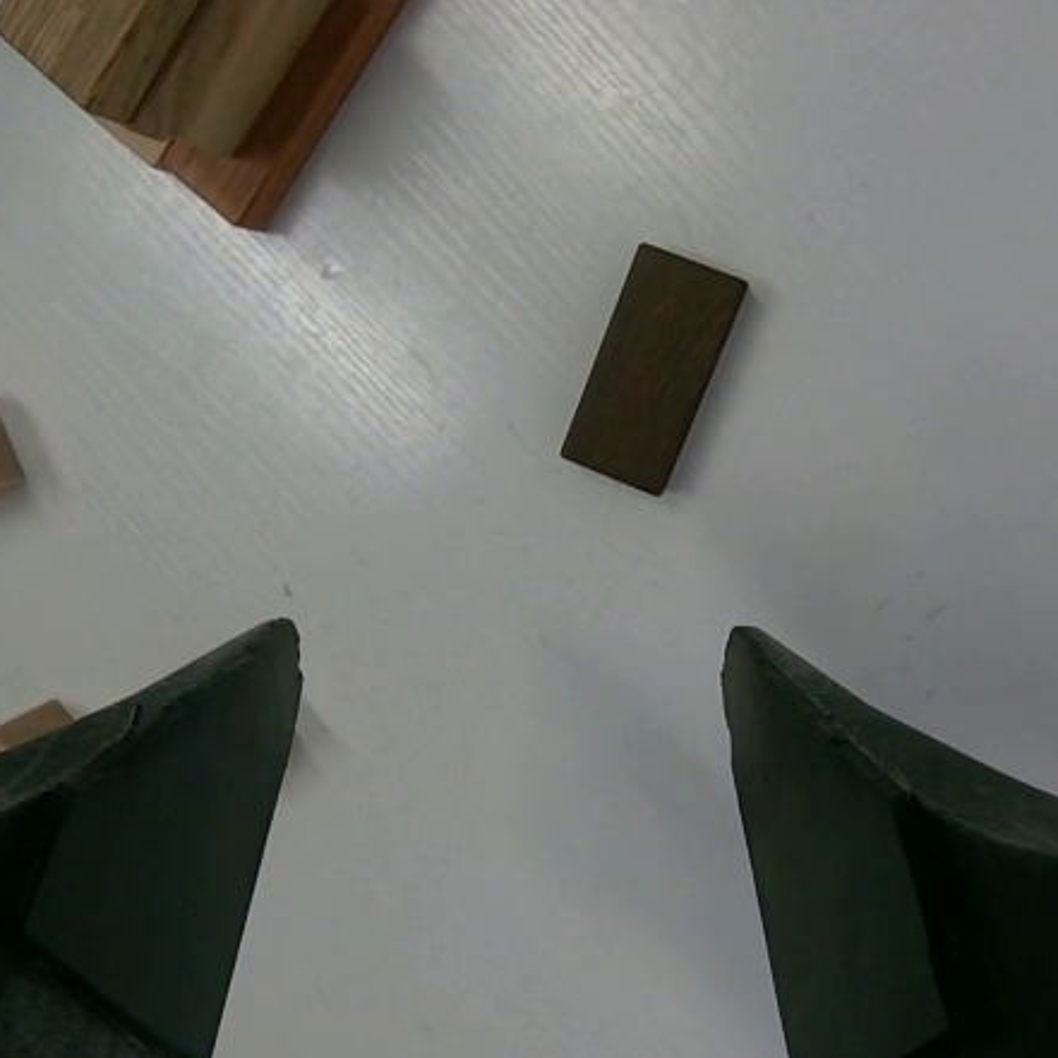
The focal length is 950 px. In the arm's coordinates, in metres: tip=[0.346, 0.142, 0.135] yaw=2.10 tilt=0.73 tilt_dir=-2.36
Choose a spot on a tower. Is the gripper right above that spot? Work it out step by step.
Tower: at (212, 53)
Spot straight below the gripper: (624, 519)
Gap right in the image ~ -0.090 m
Gap up in the image ~ 0.116 m
Image right, in the arm's axes = (cos(yaw), sin(yaw)) = (cos(2.10), sin(2.10)) = (-0.505, 0.863)
Image up, in the arm's axes = (-sin(yaw), cos(yaw)) = (-0.863, -0.505)
Move = gap right * image right + gap up * image up = -0.090 * (-0.505, 0.863) + 0.116 * (-0.863, -0.505) = (-0.055, -0.136) m
Target = tip + move = (0.346, 0.142) + (-0.055, -0.136) = (0.291, 0.006) m
Distance to move = sqrt((-0.055)**2 + (-0.136)**2) = 0.147 m
Lined up (within 0.02 m)? 0.147 >= 0.02, so no
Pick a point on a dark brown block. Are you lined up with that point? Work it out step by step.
Dark brown block: at (656, 368)
Spot straight below the gripper: (624, 519)
Gap right in the image ~ 0.011 m
Gap up in the image ~ 0.042 m
Image right, in the arm's axes = (cos(yaw), sin(yaw)) = (cos(2.10), sin(2.10)) = (-0.505, 0.863)
Image up, in the arm's axes = (-sin(yaw), cos(yaw)) = (-0.863, -0.505)
Move = gap right * image right + gap up * image up = 0.011 * (-0.505, 0.863) + 0.042 * (-0.863, -0.505) = (-0.042, -0.012) m
Target = tip + move = (0.346, 0.142) + (-0.042, -0.012) = (0.304, 0.130) m
Distance to move = sqrt((-0.042)**2 + (-0.012)**2) = 0.044 m
Lined up (within 0.02 m)? 0.044 >= 0.02, so no
